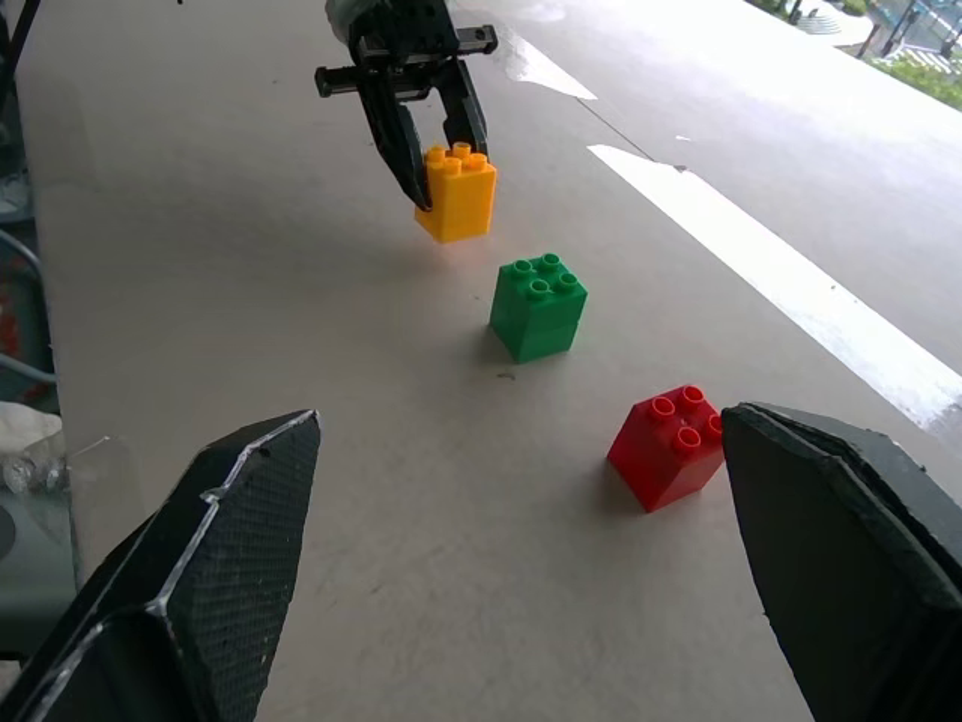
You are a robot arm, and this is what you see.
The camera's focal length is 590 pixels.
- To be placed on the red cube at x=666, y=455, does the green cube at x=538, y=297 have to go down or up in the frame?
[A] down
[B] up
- A
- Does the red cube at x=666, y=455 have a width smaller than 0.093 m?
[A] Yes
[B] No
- A
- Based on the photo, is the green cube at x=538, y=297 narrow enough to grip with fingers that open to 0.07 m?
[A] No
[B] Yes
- B
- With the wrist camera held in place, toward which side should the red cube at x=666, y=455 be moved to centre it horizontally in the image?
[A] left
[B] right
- A
